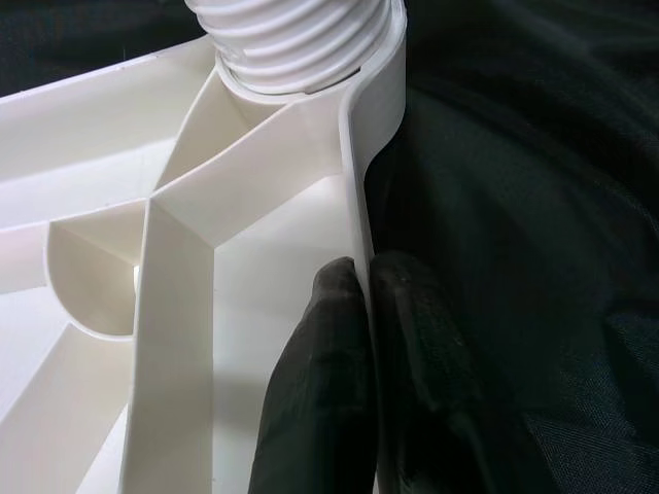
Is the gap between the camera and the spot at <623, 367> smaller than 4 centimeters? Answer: No.
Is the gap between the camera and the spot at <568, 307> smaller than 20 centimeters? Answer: Yes.
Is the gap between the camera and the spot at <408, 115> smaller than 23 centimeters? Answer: Yes.
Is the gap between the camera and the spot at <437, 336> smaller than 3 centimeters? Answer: No.
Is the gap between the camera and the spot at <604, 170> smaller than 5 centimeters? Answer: No.
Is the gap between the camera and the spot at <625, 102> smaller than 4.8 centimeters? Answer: No.
